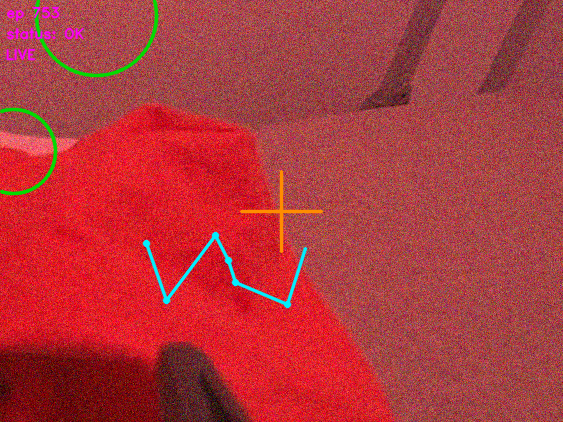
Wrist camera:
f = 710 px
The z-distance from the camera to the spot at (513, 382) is 31.1 centimetres.
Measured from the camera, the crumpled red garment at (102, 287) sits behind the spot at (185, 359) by 3.1 centimetres.
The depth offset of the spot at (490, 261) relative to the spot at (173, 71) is -45.5 centimetres.
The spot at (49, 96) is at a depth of 73.1 centimetres.
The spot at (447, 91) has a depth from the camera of 124.7 centimetres.
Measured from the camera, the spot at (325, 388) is 14.7 centimetres away.
